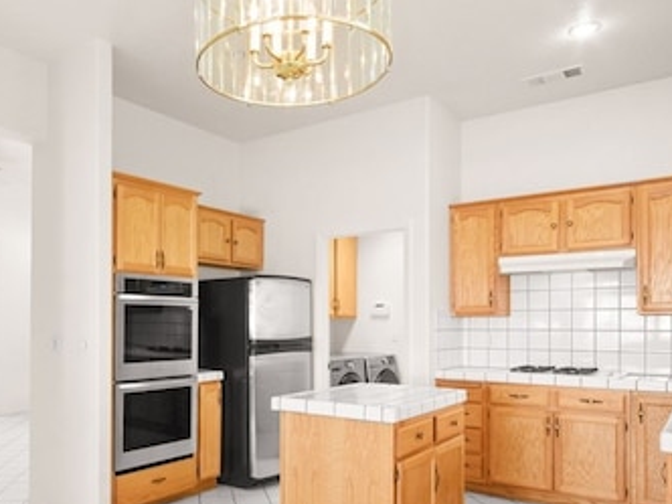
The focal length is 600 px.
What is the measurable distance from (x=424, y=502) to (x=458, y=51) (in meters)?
2.82

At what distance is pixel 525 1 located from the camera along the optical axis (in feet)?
11.9

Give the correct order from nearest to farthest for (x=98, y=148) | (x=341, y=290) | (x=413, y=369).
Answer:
(x=98, y=148) → (x=413, y=369) → (x=341, y=290)

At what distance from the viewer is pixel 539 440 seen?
4308 millimetres

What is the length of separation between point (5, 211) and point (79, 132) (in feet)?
17.0

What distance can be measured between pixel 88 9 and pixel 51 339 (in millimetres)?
1987

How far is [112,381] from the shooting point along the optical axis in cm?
355

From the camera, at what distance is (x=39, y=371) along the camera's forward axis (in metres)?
3.73

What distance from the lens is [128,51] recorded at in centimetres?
388

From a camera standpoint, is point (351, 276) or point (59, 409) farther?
point (351, 276)

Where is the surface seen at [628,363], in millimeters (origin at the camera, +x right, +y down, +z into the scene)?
(2083, 832, 4671)

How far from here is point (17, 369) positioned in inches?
304

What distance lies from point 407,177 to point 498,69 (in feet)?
3.08

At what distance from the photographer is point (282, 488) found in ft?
9.09

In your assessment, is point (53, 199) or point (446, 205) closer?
point (53, 199)

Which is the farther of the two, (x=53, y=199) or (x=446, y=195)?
(x=446, y=195)

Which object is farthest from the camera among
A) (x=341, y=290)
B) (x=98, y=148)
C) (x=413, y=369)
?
(x=341, y=290)

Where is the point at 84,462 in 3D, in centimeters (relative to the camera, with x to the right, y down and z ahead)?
(-154, 129, 341)

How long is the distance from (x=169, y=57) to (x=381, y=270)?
3490mm

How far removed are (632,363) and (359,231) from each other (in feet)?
7.25

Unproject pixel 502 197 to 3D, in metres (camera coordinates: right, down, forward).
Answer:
(1.28, -0.40, 5.11)

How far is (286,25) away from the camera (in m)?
2.10

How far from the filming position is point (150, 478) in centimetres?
378
